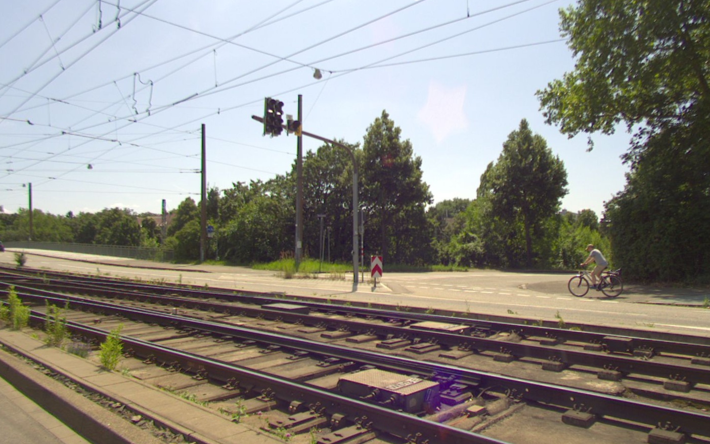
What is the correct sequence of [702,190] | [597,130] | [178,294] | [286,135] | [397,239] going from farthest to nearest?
[397,239] > [597,130] > [702,190] > [286,135] > [178,294]

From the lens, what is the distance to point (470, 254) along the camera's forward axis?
40916 mm

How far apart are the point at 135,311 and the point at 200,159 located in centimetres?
3300

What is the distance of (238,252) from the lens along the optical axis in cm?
4168

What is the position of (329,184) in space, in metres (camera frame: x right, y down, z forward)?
(-2.15, -3.12, 43.26)

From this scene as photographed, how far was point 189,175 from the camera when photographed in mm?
43840

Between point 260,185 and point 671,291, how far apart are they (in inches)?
1442

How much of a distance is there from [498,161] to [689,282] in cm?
2304

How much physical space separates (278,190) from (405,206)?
1236 cm

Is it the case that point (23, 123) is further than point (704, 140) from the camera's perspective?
No

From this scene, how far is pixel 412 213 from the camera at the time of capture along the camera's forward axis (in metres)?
45.3

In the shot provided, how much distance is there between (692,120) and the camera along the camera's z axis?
21835mm

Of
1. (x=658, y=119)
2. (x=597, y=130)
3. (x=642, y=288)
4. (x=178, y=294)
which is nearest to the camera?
(x=178, y=294)

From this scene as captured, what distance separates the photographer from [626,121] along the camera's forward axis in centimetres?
2703

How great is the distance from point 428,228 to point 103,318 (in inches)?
1442

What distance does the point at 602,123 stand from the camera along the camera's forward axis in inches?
1047

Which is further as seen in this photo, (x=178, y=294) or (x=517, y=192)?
(x=517, y=192)

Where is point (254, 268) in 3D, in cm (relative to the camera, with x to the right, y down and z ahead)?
(-782, 349, 3984)

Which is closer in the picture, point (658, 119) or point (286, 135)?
point (286, 135)

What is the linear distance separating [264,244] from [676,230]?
29.9m

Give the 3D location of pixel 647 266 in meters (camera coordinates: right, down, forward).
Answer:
(12.40, 1.83, 20.67)

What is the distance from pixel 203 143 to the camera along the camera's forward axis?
44.1m

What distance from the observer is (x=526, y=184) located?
38404mm
